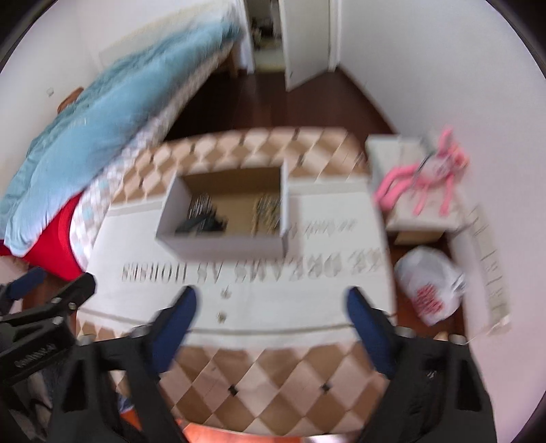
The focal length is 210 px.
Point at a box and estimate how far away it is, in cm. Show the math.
Location: (234, 191)
Edges: (219, 171), (224, 260)
Size in pixels = √((224 − 219)² + (260 − 171)²) = 89 px
Actual size ≈ 13.9 cm
Depth = focal length × actual size / size in pixels = 210 × 13.9 / 89 = 32.8 cm
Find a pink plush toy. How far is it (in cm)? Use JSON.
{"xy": [439, 169], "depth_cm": 54.8}
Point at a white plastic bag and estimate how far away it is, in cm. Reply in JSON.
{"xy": [429, 279], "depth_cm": 52.3}
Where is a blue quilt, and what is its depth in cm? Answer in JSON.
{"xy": [118, 119], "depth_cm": 40.3}
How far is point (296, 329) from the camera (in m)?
0.252
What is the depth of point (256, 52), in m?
2.223
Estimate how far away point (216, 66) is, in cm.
100.9
